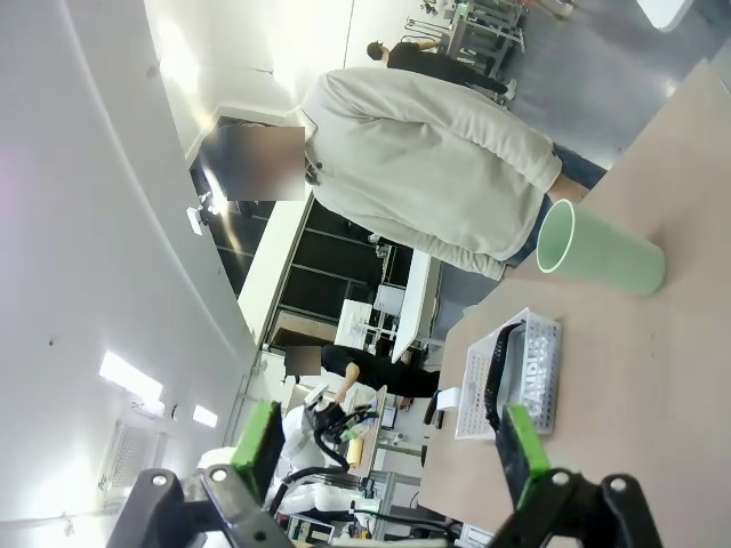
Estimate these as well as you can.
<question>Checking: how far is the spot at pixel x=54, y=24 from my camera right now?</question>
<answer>~43.6 in.</answer>
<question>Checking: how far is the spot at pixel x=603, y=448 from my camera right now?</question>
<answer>~17.6 in.</answer>
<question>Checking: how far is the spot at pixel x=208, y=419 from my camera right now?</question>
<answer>~162.3 in.</answer>
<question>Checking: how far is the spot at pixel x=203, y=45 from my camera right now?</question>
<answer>~143.5 in.</answer>
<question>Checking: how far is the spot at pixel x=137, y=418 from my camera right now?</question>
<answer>~101.7 in.</answer>
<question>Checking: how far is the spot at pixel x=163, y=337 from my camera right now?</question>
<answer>~113.4 in.</answer>
